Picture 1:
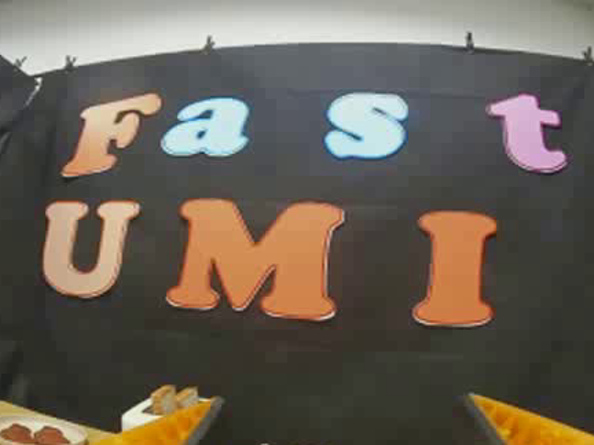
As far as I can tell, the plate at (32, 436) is 723 millimetres from the camera.
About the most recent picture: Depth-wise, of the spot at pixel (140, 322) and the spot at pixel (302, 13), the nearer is the spot at pixel (140, 322).
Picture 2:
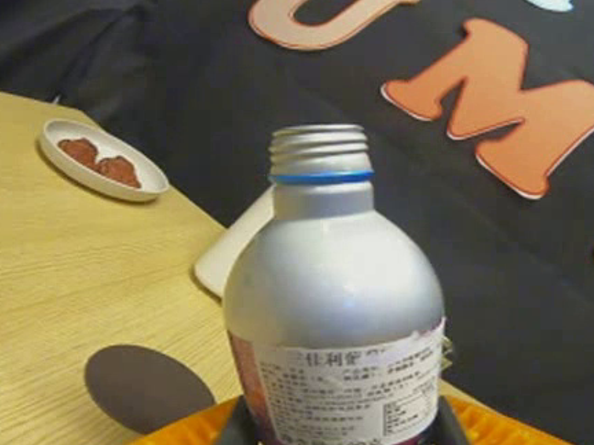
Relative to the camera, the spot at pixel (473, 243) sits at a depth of 817 millimetres.
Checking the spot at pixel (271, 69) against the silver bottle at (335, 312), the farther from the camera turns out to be the spot at pixel (271, 69).
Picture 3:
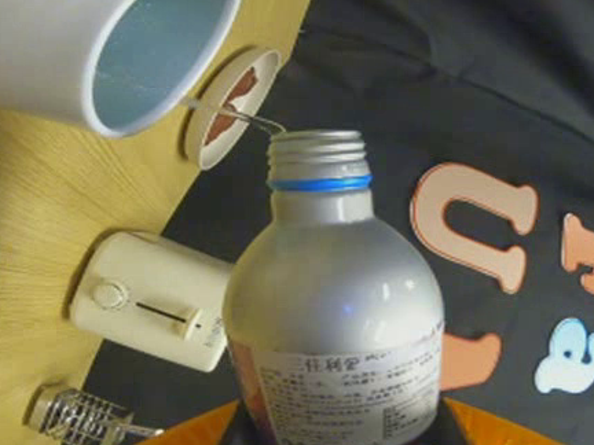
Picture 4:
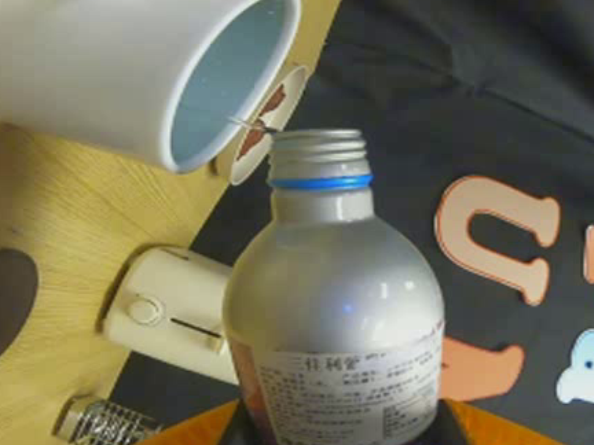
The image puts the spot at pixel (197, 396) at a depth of 714 millimetres.
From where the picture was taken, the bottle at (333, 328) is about 101 millimetres away.
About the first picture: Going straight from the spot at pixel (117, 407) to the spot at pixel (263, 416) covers 384 millimetres.
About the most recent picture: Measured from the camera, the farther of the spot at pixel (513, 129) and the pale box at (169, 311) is the spot at pixel (513, 129).
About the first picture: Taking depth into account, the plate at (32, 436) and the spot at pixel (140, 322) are 427 millimetres apart.
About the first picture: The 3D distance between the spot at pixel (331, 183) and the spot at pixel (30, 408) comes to 1104 millimetres.
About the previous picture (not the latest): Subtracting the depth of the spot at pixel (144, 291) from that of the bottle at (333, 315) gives -353 millimetres.
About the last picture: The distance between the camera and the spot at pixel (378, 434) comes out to 108 millimetres.
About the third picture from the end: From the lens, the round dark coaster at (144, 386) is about 308 millimetres away.
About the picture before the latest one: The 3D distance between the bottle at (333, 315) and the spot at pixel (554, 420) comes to 1065 millimetres.
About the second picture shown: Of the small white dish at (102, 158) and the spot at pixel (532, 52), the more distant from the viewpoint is the spot at pixel (532, 52).
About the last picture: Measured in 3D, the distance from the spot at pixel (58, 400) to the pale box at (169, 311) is 194 millimetres.
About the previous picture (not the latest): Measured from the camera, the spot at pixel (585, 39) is 605 millimetres away.
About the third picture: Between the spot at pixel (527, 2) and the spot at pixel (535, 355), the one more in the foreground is the spot at pixel (527, 2).
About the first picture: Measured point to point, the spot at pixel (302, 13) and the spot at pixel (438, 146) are 793 millimetres apart.
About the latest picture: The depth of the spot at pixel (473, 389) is 829 millimetres.
